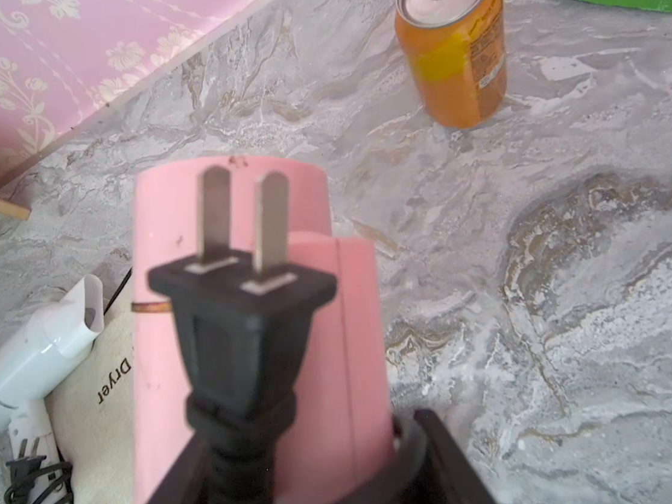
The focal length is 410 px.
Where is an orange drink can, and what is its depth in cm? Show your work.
Position in the image: (455, 43)
Edges: (398, 40), (504, 36)
Span in the image = √((504 - 398)² + (40 - 36)²) = 106 px
Actual span ≈ 6.5 cm
Distance = focal length × actual span / span in the image = 410 × 6.5 / 106 = 25.1 cm
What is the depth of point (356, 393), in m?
0.075
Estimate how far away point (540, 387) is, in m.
0.259
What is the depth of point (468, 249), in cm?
30.3
